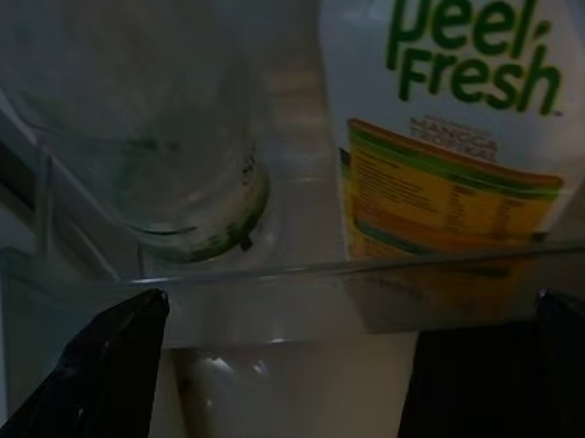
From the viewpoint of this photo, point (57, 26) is 145 millimetres away.
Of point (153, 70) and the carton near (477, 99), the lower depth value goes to the carton near (477, 99).
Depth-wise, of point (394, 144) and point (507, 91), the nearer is point (507, 91).
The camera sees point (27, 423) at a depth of 73 millimetres.
